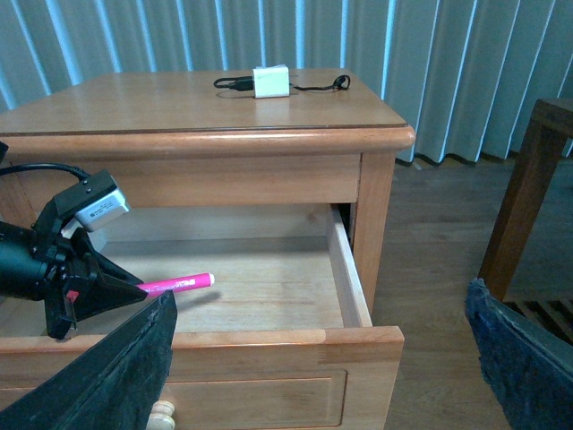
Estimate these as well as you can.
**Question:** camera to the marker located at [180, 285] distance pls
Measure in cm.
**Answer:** Looks like 37.8 cm.

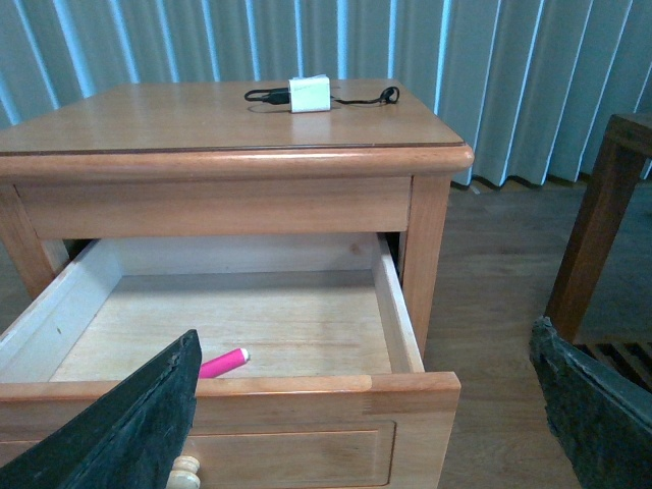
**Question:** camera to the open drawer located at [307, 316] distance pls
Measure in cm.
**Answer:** Looks like 46.0 cm.

